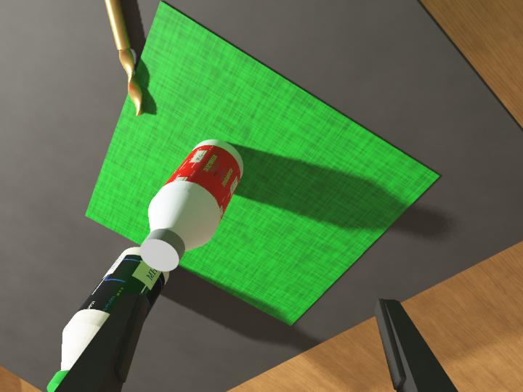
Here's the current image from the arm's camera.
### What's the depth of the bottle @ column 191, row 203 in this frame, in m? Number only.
0.297

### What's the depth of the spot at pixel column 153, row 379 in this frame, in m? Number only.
0.641

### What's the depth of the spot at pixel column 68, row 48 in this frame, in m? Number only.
0.371

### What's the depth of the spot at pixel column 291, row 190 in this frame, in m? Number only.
0.404

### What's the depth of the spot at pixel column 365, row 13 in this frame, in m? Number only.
0.310

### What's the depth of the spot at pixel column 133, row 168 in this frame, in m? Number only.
0.426

